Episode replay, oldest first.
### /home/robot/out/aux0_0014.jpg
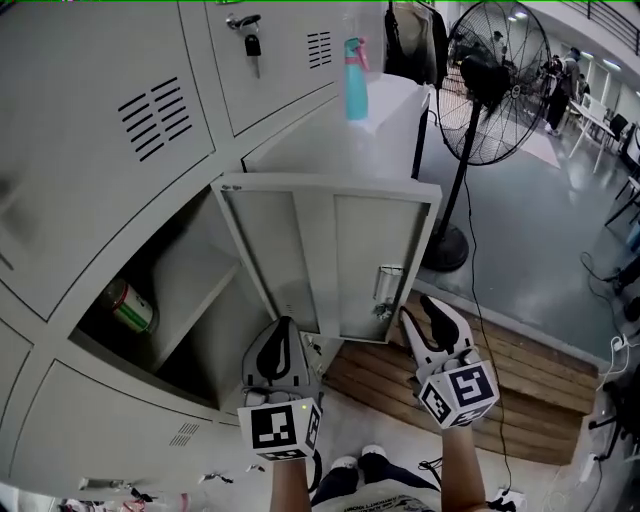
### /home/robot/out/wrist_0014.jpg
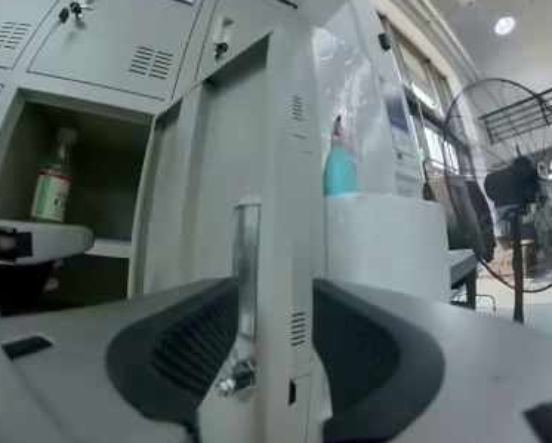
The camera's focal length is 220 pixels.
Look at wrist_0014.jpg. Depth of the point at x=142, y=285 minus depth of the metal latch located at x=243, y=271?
14.2 cm farther.
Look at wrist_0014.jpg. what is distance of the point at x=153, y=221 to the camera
The depth is 29.2 cm.
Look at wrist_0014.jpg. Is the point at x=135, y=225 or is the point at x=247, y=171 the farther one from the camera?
The point at x=135, y=225 is more distant.
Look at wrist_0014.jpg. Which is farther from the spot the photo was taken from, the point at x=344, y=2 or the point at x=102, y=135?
The point at x=344, y=2 is more distant.
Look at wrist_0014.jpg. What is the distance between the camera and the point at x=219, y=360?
It's about 10.1 cm away.
